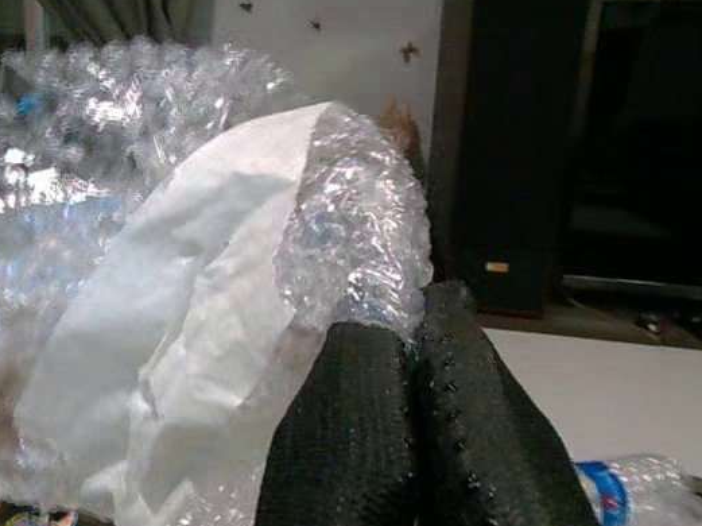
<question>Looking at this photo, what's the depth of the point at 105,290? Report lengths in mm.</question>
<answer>118 mm</answer>
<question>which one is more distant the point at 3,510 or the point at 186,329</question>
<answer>the point at 3,510</answer>
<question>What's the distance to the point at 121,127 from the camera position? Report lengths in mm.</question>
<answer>129 mm</answer>
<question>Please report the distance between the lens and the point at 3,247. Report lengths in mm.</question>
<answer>128 mm</answer>
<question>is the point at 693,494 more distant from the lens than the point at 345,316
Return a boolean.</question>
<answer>true</answer>
